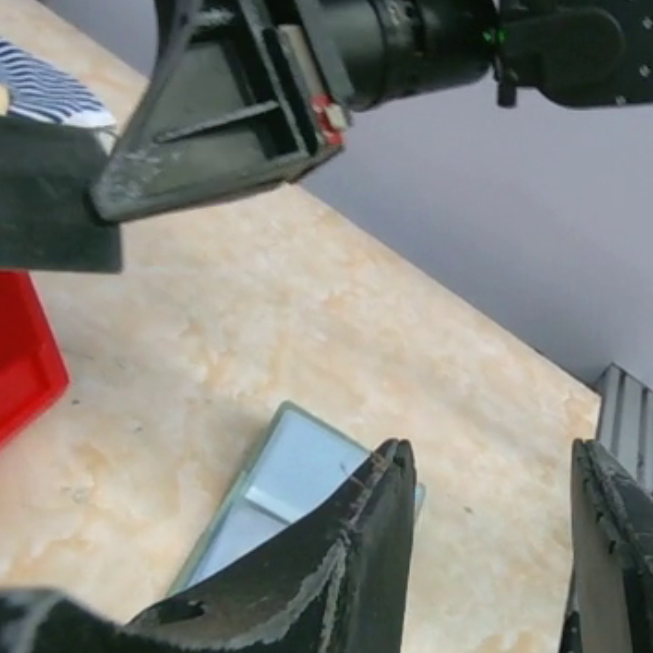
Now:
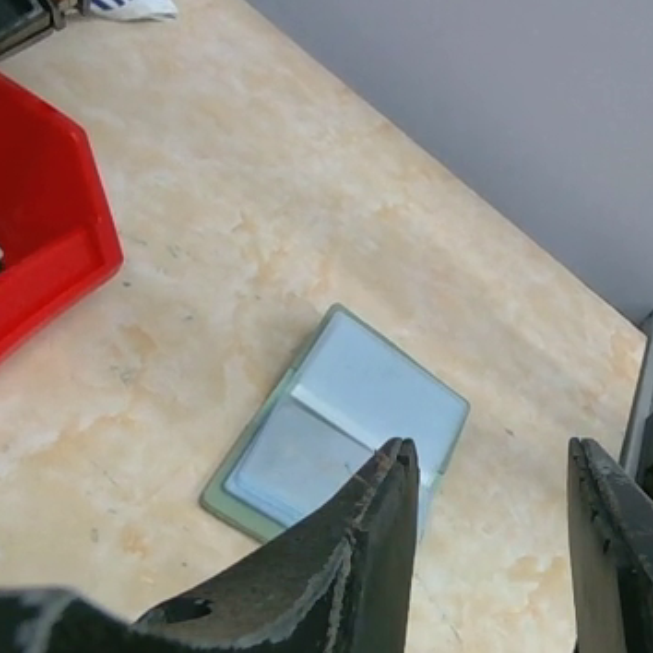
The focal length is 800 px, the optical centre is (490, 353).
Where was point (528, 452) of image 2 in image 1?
[489, 529]
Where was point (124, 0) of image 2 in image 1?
[62, 118]
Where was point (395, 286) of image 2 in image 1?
[346, 374]
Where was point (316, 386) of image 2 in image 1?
[270, 486]
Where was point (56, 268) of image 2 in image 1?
[1, 398]
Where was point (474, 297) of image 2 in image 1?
[426, 377]
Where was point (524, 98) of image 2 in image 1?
[462, 177]
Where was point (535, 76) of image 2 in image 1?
[471, 155]
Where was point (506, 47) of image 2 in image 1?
[440, 129]
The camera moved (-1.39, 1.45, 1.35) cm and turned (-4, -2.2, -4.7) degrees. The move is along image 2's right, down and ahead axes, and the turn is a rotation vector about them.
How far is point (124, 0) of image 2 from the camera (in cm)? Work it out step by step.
Match in image 1: (62, 118)
Lens distortion: small
Without the rotation = (62, 118) rotated by (4, 2.2, 4.7) degrees = (114, 28)
Shift in y = 28 - 0 = 28 px
Pixels from centre = 28 - 353 = -325 px
Depth = (focal length * move down - pixels from centre * move ahead) / shift = (800 * 1.45 - (-325) * 1.35) / 28 = (1160 - (-438.75)) / 28 = 1598.75 / 28 = 57.1 cm
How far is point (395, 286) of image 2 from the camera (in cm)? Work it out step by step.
Match in image 1: (346, 374)
Lens distortion: small
Without the rotation = (346, 374) rotated by (4, 2.2, 4.7) degrees = (378, 308)
Shift in y = 308 - 286 = 22 px
Pixels from centre = 308 - 353 = -45 px
Depth = (focal length * move down - pixels from centre * move ahead) / shift = (800 * 1.45 - (-45) * 1.35) / 22 = (1160 - (-60.75)) / 22 = 1220.75 / 22 = 55.5 cm
